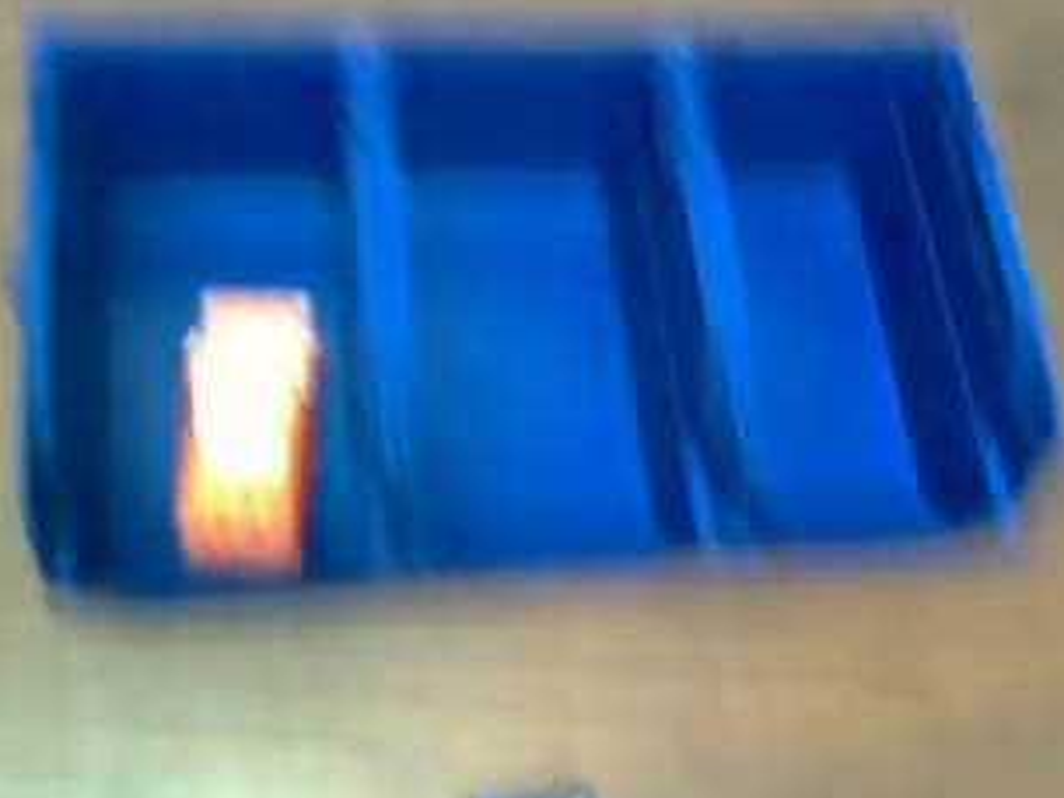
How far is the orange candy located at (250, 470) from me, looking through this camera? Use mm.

340 millimeters.

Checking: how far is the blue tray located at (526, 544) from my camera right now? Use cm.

38.5 centimeters.

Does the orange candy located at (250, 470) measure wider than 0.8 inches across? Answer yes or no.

Yes.

